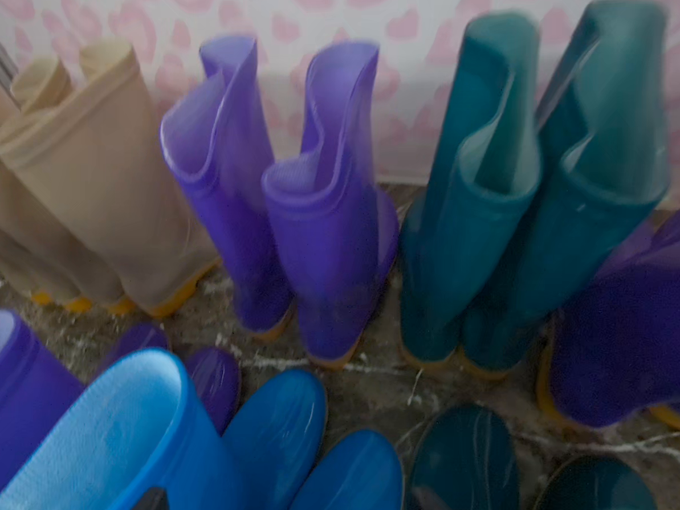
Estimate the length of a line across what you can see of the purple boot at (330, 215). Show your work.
Real size: about 26.8 cm
Opposite edges: (313, 58), (347, 360)
Size in the image = sqrt((347 - 313)^2 + (360 - 58)^2) = 304 px
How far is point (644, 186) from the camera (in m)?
0.17
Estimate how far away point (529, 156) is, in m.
0.19
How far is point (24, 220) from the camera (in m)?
0.36
